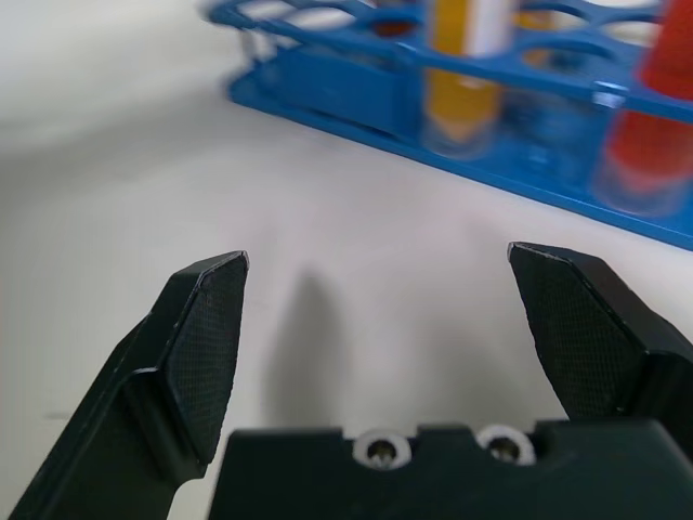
[INFO] the spot at pixel (432, 313) depth from viewpoint (centimeters): 12.9
[INFO] measured depth of the spot at pixel (626, 232) (centimeters): 15.0
[INFO] farther-by the spot at pixel (285, 391) vs the spot at pixel (165, 380) (centimeters): 5.7
[INFO] far object the spot at pixel (401, 82) vs the spot at pixel (440, 379): spot at pixel (401, 82)
[INFO] straight-line distance the spot at pixel (401, 82) to the spot at pixel (285, 391) (centimeters): 12.3
[INFO] lens-to-spot at pixel (148, 429) distance (centimeters): 6.2
